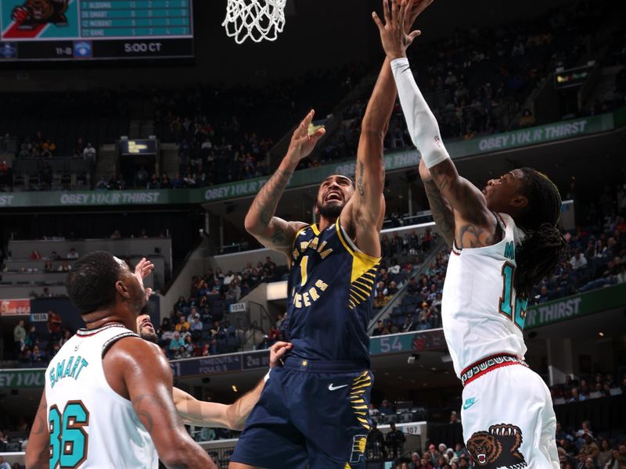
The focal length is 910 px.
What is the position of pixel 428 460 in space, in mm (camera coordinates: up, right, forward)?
(-4806, 2457, 19438)

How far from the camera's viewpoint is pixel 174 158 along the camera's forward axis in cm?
3966

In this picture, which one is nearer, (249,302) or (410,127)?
(410,127)

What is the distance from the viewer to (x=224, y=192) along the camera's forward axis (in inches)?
1427

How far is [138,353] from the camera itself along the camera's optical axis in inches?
147

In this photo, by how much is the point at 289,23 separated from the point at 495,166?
14.3 m

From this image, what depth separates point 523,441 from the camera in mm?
4512

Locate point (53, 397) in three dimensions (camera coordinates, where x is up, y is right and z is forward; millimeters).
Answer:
(-698, -1109, 3904)

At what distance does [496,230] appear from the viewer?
190 inches

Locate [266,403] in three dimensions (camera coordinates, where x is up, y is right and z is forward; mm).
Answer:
(-1049, -288, 5652)

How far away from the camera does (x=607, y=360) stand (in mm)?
28500

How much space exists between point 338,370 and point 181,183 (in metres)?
32.3

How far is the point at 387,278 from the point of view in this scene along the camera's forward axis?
29.1 m

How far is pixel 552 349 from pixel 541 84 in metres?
11.1

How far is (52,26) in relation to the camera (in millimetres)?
35500

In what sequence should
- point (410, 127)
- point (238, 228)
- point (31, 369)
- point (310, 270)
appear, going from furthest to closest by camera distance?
point (238, 228) → point (31, 369) → point (310, 270) → point (410, 127)

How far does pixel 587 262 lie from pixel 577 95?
10.3 m

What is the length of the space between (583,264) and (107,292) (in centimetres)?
2203

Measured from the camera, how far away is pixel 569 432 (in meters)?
19.3

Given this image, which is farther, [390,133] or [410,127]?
[390,133]

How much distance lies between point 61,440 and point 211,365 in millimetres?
25823

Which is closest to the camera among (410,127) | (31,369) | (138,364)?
(138,364)

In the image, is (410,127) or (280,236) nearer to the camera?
(410,127)
